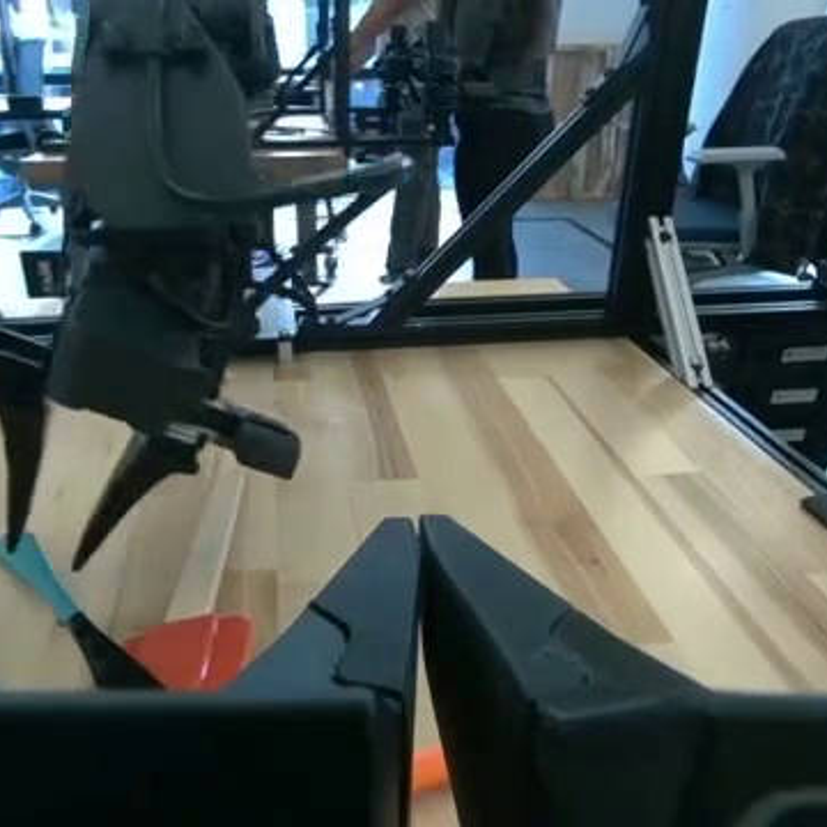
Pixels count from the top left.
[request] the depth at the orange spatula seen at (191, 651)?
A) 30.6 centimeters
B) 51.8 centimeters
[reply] A) 30.6 centimeters
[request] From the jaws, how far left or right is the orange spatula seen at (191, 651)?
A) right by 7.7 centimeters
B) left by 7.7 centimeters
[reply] B) left by 7.7 centimeters
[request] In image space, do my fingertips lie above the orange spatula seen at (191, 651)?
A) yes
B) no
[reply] A) yes
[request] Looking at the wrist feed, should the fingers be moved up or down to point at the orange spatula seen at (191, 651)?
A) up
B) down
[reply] B) down
